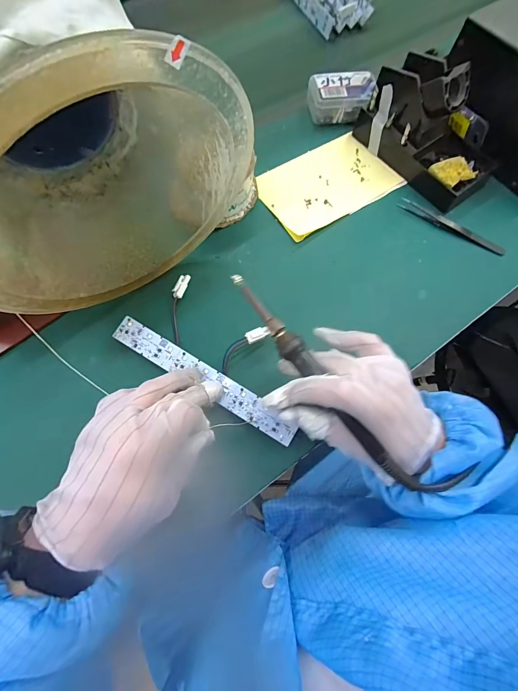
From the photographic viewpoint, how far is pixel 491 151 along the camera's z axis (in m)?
0.385

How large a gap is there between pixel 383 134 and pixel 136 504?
467 mm

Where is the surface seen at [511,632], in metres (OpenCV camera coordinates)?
(0.133, 0.151, 0.166)

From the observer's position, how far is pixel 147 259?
311 millimetres

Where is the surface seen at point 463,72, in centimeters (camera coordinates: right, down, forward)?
(21.2, -28.3, 32.6)

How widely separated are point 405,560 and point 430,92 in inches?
17.37

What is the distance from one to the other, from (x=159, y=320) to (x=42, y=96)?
0.203 m

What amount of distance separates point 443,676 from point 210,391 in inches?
8.44

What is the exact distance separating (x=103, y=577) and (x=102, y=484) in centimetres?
6.4

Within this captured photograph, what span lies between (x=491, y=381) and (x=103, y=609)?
0.684m

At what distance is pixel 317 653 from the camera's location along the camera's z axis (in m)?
0.197

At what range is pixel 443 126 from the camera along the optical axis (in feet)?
1.229

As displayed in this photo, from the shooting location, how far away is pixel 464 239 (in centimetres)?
35.9

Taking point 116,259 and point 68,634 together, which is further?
point 116,259

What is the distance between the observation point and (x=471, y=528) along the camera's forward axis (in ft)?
0.689

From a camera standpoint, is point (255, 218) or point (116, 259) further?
point (255, 218)

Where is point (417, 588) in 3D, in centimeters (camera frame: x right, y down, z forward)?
(10.2, 15.6, 20.2)

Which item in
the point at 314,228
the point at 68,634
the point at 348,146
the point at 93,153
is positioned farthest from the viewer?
the point at 348,146

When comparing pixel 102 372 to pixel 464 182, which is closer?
pixel 102 372

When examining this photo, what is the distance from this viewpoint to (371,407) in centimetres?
22.0

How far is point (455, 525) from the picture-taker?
21.7 centimetres

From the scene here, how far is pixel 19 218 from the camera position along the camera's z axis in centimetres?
23.8

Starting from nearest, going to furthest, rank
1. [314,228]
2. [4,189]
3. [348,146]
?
[4,189] < [314,228] < [348,146]
